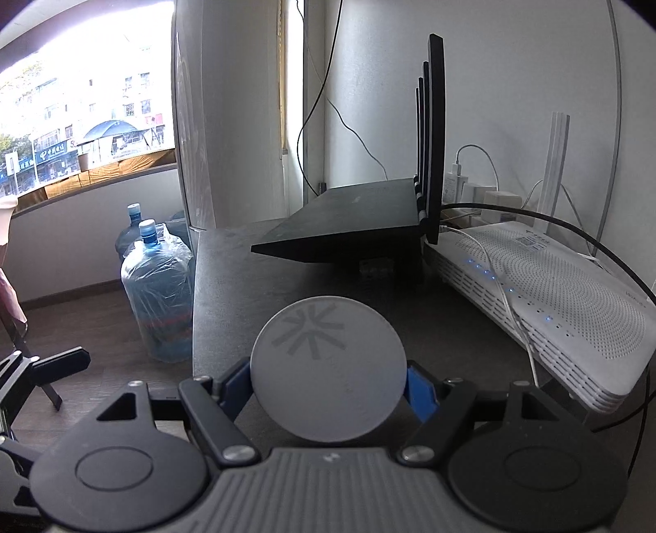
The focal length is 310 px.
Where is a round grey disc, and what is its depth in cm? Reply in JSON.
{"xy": [329, 367], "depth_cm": 12.1}
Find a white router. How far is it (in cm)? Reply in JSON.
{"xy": [591, 330], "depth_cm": 15.7}
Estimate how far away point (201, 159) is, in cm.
80.7
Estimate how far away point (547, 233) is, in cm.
31.3
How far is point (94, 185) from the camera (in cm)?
111.7
